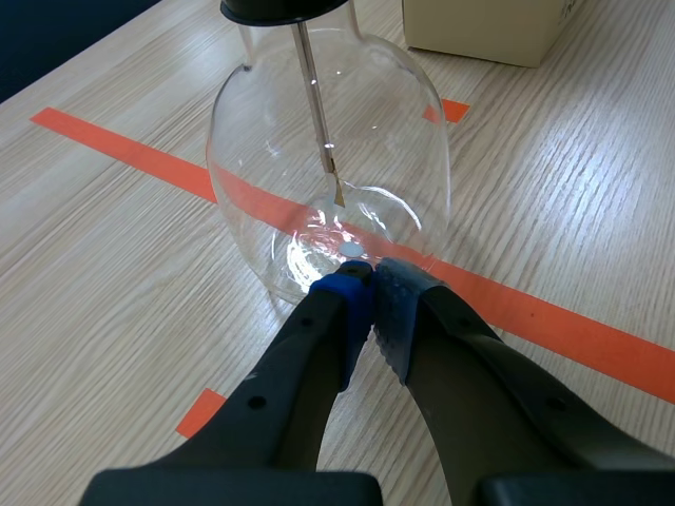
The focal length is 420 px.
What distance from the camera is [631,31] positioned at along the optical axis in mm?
267

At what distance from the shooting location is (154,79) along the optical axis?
348 mm

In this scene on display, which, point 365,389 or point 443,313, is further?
point 365,389

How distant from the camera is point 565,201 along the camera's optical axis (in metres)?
0.20

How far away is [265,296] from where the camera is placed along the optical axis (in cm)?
19.6

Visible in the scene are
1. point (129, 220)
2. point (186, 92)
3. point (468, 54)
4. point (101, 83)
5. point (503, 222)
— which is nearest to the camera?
point (503, 222)

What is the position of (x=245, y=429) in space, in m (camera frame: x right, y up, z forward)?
(-0.015, -0.026, 0.063)

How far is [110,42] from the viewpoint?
41.4 cm

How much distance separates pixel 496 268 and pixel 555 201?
1.94 inches

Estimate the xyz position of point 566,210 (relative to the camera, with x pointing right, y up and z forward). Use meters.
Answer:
(0.107, 0.024, 0.194)

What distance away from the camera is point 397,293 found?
0.365 ft

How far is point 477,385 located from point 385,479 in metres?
0.08

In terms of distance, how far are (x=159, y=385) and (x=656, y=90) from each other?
30.2 cm

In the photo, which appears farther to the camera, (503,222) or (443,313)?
(503,222)

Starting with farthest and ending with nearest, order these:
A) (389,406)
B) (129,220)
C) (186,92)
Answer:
(186,92) → (129,220) → (389,406)

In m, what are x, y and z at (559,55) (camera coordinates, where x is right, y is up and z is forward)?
(0.142, 0.134, 0.266)

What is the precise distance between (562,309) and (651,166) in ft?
0.32

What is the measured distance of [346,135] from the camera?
0.424 feet

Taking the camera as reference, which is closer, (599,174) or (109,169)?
(599,174)

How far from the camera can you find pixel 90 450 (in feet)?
0.55

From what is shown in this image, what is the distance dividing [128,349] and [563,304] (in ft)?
0.63

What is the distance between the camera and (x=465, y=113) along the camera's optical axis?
9.79 inches

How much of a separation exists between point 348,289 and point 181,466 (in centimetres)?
6.1
